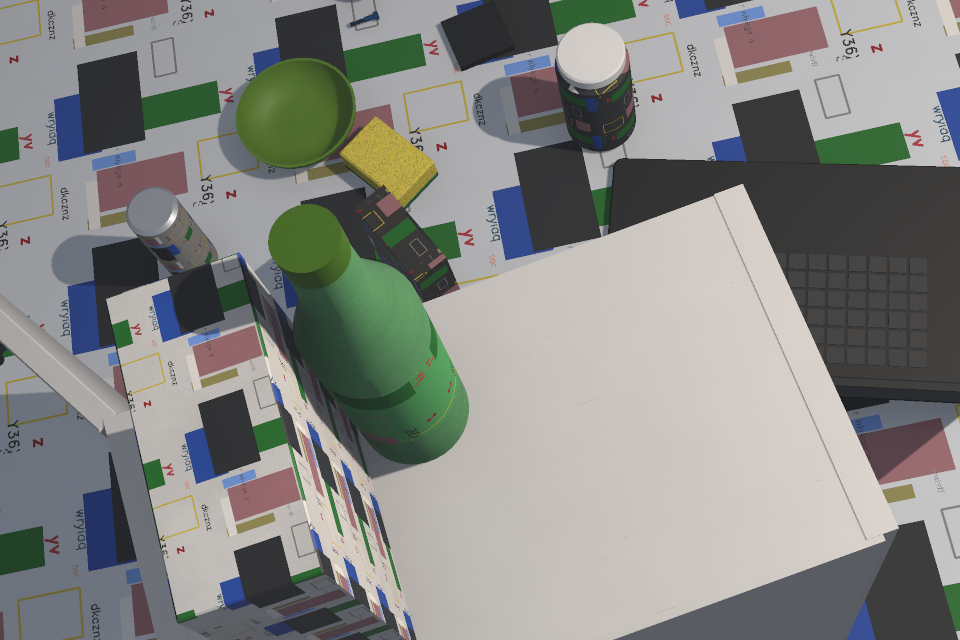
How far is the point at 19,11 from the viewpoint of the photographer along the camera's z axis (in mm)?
1739

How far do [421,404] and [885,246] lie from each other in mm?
858

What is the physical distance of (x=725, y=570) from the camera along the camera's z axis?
0.762 m

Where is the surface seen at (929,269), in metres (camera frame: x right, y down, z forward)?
(0.432, -0.048, 1.455)

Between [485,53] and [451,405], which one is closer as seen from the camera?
[451,405]

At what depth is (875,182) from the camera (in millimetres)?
1495

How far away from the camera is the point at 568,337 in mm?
818

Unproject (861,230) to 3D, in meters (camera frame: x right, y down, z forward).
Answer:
(0.372, -0.087, 1.479)

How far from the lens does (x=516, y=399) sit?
810 millimetres

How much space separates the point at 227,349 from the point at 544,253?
92.8cm

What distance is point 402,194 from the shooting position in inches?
60.96

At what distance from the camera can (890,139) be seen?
152.2 centimetres

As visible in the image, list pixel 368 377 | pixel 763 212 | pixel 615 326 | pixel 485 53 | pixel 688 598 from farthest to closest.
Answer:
pixel 485 53
pixel 763 212
pixel 615 326
pixel 688 598
pixel 368 377

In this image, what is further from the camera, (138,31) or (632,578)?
(138,31)

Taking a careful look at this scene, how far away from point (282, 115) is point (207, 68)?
113mm

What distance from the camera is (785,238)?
1.488 m

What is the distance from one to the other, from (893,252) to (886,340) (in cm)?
9.1
